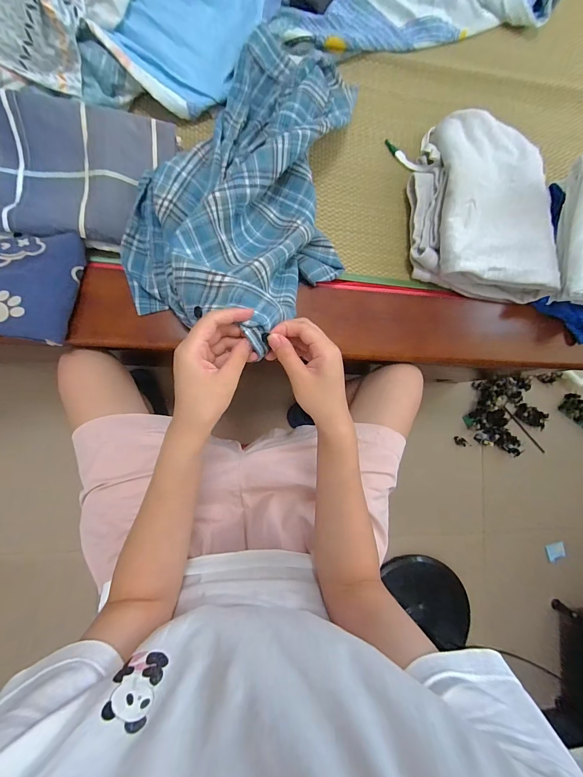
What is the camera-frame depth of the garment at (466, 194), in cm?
59.0
